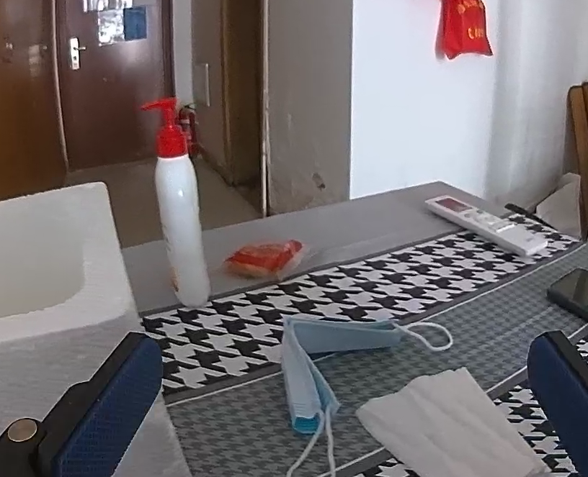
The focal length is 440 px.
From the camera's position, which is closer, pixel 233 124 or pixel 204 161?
pixel 233 124

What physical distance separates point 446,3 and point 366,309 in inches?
56.10

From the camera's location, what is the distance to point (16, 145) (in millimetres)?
1713

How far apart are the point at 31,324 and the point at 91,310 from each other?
0.03 metres

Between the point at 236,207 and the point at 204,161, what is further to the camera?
the point at 204,161

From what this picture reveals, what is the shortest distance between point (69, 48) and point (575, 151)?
3743 mm

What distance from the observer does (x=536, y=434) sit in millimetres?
257

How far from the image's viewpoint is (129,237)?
7.647 ft

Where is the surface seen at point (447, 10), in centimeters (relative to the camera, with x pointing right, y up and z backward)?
(54.7, 83.5, -140.0)

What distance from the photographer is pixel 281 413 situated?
12.06 inches

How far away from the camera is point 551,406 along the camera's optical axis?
8.8 cm

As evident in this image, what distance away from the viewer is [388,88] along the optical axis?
147.2cm

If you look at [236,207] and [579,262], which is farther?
[236,207]

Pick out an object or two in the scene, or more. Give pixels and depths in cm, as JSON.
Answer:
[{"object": "folded white tissue", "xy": [451, 432], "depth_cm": 26.5}, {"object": "blue face mask", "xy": [300, 375], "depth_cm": 30.3}]

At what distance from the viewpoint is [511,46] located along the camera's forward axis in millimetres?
1625

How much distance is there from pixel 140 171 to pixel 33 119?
4.199 ft

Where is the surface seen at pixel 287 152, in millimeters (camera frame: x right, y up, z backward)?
(-34, 396, -2039)

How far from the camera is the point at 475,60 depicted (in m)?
1.57
